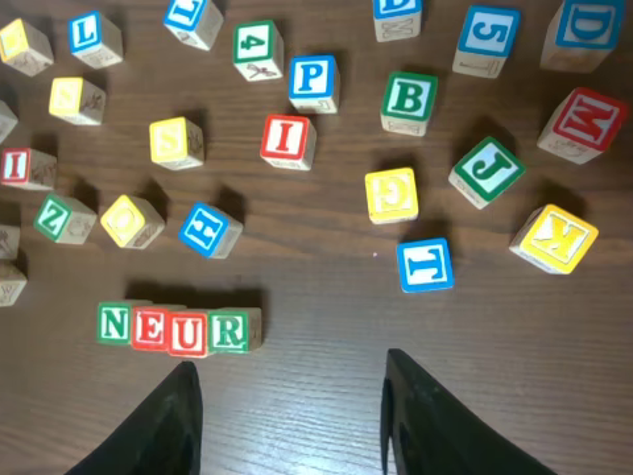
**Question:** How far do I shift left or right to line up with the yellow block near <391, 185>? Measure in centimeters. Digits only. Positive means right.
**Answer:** +6.9

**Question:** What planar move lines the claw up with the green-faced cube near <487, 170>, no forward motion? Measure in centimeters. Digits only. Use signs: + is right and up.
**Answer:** (+12.3, +0.1)

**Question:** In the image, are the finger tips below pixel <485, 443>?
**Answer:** no

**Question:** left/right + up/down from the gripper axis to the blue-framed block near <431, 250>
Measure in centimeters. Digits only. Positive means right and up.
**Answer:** (+9.2, -4.5)

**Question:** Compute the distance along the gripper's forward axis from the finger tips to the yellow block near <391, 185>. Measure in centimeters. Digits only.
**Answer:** 18.8

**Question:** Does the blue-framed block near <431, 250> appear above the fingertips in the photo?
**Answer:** yes

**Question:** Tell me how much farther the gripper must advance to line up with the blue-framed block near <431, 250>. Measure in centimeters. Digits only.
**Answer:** 16.2

